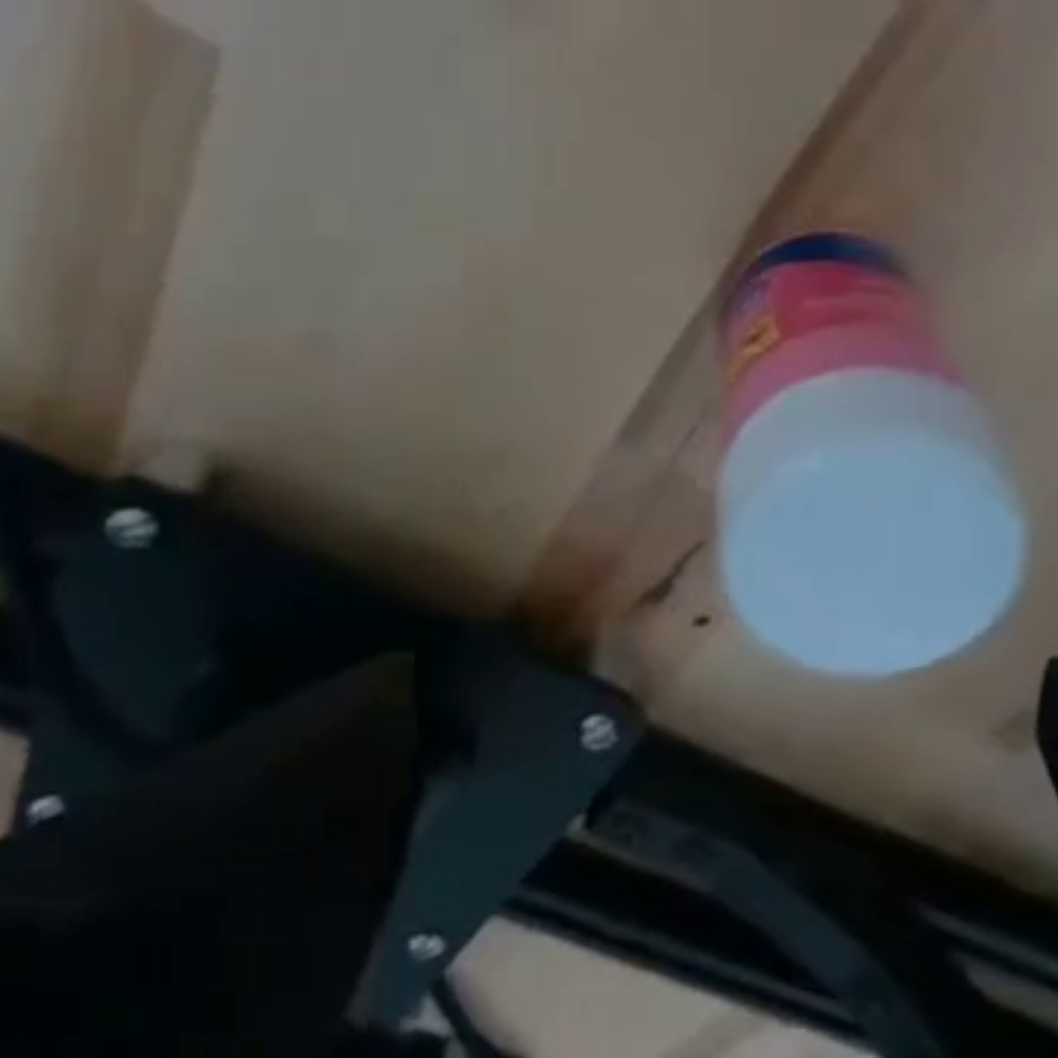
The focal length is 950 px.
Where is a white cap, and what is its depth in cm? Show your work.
Position in the image: (868, 465)
Endpoints: (871, 368), (871, 674)
Size in pixels = 674 - 368 = 306 px
True size ≈ 4.0 cm
Depth = focal length * true size / size in pixels = 950 * 4.0 / 306 = 12.4 cm
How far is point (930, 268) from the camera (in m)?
0.177
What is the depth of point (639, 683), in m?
0.245
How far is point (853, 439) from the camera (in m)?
0.114
